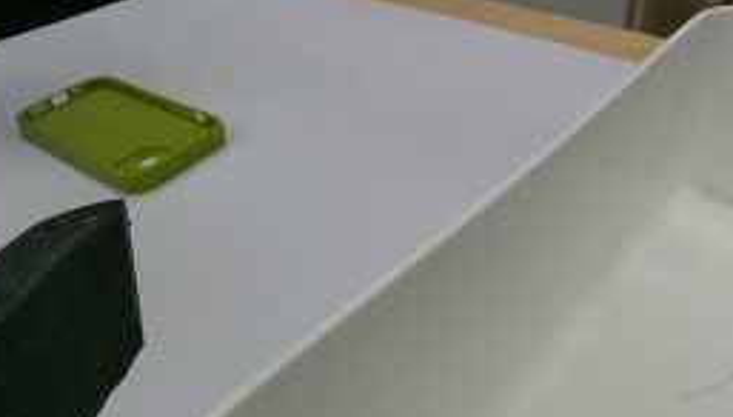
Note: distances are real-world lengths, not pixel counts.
**how far pixel [9, 232] from pixel [643, 275]**
320 mm

**How far back from the lens is pixel [152, 324]?**
275 mm

**Give the 3D distance separating pixel [112, 98] and pixel [412, 107].**
222 mm

**Estimate the camera's range to pixel [643, 275].**
263 mm

**quick check: pixel [112, 98] or pixel [9, 232] closer to cam?**
pixel [9, 232]

**Pixel [229, 278] or pixel [95, 61]: which one is farther away from the camera?**
pixel [95, 61]

